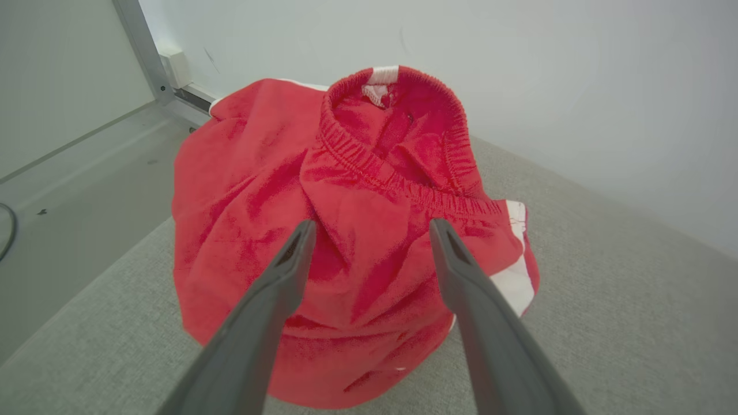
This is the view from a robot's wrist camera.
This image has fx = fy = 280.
[INFO] camera-to-low rail at 192,100 distance: 71.4 cm
[INFO] camera distance difference the small white block at 176,67 vs the pale wall at 547,68: 27.7 cm
[INFO] the grey upholstered cushion at 622,299 or point 378,268 in front: point 378,268
[INFO] point 635,131 camera depth: 37.9 cm
